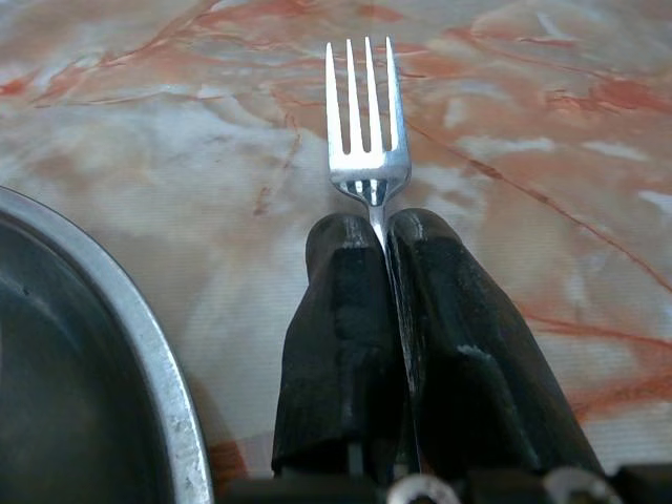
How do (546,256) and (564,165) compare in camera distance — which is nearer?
(546,256)

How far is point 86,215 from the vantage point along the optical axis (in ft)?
0.446

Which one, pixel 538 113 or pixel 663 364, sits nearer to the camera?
pixel 663 364

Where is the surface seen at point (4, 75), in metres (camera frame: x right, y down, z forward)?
(-0.147, -0.077, 0.187)

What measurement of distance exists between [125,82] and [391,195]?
0.443 ft

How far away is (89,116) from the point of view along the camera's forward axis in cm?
16.9

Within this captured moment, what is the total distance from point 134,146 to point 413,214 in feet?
0.370

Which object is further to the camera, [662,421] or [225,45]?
[225,45]

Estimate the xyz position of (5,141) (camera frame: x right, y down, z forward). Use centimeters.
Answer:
(-12.4, -4.0, 15.8)

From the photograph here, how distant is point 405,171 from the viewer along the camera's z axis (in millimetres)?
133

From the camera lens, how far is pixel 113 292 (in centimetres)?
8.2

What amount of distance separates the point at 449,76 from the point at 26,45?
0.674 ft

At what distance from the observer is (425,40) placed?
21.9 centimetres

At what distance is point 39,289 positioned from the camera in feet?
0.308

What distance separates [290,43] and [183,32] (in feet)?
0.187

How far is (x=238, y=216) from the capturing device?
5.39 inches

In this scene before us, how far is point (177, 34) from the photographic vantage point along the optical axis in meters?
0.216
